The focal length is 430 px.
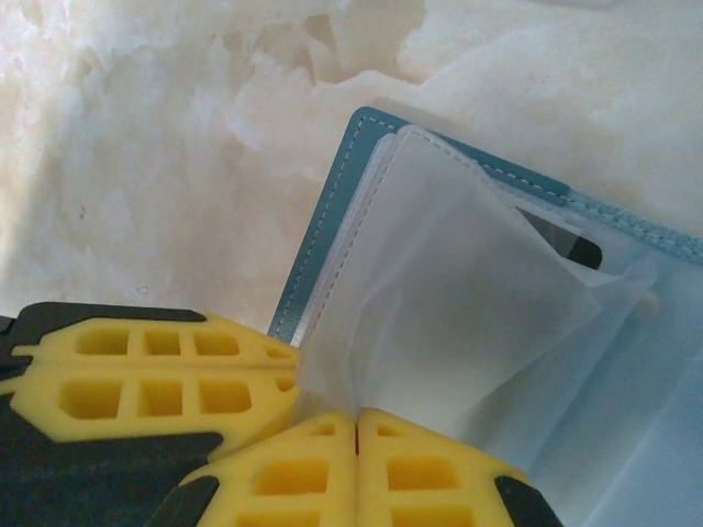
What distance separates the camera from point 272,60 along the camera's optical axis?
0.459ft

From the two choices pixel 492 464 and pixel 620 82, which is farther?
pixel 620 82

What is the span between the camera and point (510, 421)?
9.5 centimetres

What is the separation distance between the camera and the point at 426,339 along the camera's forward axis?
0.09m

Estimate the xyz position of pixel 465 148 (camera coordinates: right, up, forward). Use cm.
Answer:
(2.8, 3.0, 10.8)

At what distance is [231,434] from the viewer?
0.253 feet

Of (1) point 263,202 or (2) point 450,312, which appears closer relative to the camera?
(2) point 450,312

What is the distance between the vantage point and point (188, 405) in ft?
0.27

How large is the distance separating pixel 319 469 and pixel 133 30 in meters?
0.19

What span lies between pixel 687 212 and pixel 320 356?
0.264 feet

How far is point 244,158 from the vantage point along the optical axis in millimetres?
147

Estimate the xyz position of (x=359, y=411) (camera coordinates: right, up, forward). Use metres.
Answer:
(0.002, -0.029, 0.088)

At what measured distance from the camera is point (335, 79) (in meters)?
0.13

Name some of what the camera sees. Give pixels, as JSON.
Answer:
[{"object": "raised clear sleeve", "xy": [462, 284]}]

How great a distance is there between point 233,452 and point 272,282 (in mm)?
75

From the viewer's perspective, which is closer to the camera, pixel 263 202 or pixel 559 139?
pixel 559 139

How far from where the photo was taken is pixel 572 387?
91 mm

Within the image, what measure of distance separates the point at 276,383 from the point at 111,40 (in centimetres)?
17.9
